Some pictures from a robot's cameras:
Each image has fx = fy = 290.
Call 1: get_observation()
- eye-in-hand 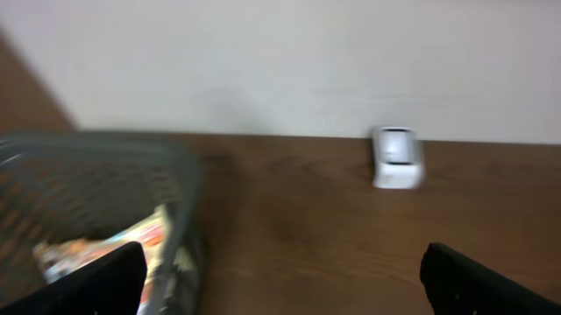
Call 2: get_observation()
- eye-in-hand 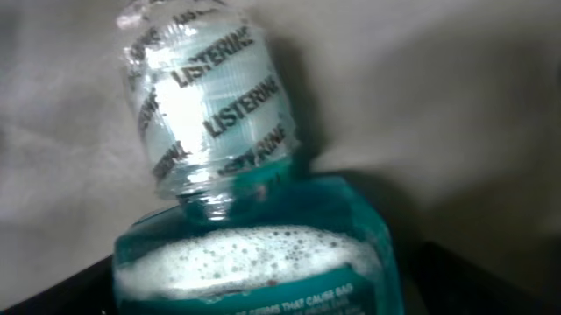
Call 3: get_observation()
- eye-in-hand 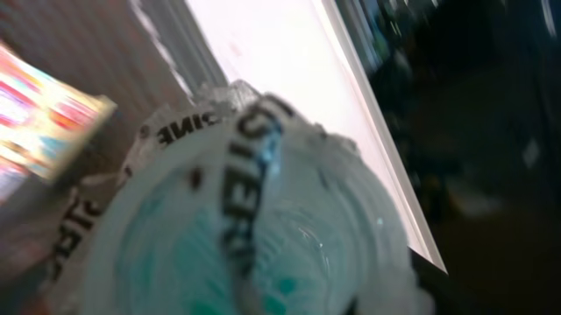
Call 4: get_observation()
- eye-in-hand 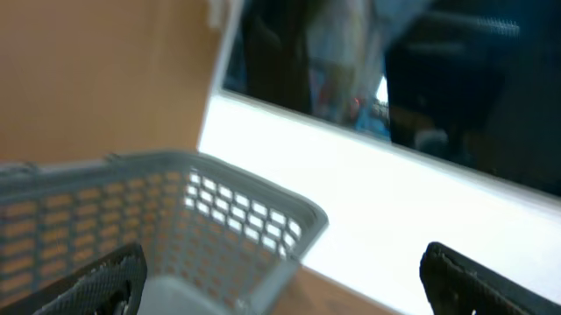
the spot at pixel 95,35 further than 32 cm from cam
Yep.

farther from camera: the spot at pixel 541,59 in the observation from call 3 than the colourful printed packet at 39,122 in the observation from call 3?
Yep.

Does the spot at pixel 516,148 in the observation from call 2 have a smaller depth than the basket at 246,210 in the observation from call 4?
Yep.

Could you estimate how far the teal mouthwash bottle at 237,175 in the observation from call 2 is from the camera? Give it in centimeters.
6.7 cm.

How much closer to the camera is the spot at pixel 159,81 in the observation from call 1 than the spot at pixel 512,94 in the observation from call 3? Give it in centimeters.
176.7 cm.

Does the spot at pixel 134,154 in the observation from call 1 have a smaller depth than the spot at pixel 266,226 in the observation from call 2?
Nope.

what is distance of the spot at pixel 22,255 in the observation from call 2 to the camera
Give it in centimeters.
9.5 cm.

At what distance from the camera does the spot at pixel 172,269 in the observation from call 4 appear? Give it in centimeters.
50.3 cm.

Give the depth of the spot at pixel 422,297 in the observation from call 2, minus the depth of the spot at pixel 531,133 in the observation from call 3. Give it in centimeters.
-226.6 cm.

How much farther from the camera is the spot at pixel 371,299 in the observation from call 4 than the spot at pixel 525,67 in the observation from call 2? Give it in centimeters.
61.1 cm.

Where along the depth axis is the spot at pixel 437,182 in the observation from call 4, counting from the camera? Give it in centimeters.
62.6 cm.

